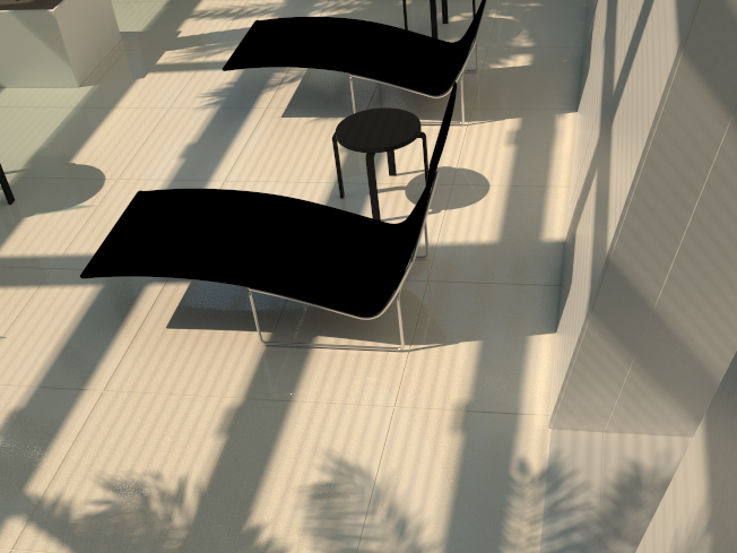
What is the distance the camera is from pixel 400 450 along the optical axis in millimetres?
4855

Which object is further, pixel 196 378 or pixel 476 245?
pixel 476 245

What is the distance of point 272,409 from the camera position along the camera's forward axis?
5209 millimetres

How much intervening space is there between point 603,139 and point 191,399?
263 cm

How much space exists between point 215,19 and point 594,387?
21.2 ft

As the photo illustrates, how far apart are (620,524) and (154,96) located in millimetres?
5756

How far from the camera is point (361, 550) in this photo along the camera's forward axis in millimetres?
4351

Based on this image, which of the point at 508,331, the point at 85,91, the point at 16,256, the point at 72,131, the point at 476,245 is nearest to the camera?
the point at 508,331

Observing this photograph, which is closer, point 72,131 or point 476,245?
point 476,245

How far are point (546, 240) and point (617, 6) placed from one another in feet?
4.91

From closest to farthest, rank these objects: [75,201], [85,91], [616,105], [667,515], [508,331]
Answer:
[667,515] < [616,105] < [508,331] < [75,201] < [85,91]

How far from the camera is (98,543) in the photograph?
4558 millimetres

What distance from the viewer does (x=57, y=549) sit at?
456 centimetres

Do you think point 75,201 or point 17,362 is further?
point 75,201

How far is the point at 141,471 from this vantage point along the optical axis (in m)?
4.93

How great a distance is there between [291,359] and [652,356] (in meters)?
2.04

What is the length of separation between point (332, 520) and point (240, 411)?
0.98 metres

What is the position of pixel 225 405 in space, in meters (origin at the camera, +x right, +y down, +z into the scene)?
(-0.77, 0.69, 5.28)

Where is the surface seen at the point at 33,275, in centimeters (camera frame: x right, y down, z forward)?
(-215, 1, 652)

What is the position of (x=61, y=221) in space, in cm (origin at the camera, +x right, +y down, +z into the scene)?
(-212, -36, 706)

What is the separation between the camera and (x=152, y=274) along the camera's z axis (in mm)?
5531

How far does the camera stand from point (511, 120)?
25.0 feet

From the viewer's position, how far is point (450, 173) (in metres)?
7.06
